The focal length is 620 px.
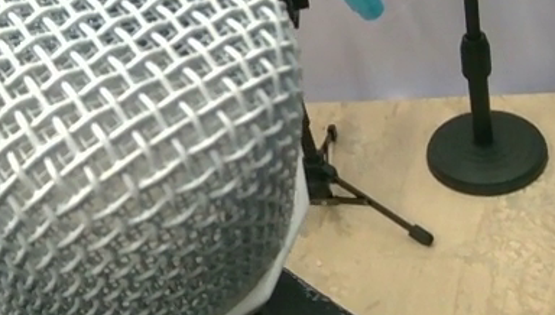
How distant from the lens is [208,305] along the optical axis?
0.078m

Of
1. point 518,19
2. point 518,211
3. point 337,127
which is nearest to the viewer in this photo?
point 518,211

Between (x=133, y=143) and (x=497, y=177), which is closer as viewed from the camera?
(x=133, y=143)

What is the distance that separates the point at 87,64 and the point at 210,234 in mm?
24

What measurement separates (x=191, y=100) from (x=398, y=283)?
55.8 centimetres

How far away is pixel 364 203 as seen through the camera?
2.209 feet

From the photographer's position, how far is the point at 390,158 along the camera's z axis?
0.714 meters

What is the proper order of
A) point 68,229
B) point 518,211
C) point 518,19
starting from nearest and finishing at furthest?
point 68,229 → point 518,211 → point 518,19

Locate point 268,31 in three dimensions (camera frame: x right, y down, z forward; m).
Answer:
(-0.001, -0.015, 0.075)

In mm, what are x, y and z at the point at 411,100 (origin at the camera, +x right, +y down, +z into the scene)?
(153, -69, 770)

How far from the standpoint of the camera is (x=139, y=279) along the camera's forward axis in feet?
0.226

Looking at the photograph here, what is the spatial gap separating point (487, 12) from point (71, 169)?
0.709 m

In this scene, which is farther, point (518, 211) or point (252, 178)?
point (518, 211)

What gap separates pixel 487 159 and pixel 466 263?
117mm

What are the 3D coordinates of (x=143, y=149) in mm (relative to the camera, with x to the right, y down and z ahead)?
(-14, -1, 65)

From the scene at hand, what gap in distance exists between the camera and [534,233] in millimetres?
608

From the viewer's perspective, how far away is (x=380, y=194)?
2.239ft

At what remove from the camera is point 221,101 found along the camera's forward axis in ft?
0.227

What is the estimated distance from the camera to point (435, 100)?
76.0cm

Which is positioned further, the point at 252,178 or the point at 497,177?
the point at 497,177

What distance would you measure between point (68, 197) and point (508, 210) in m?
0.614

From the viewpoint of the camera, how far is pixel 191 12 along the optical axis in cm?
7.3
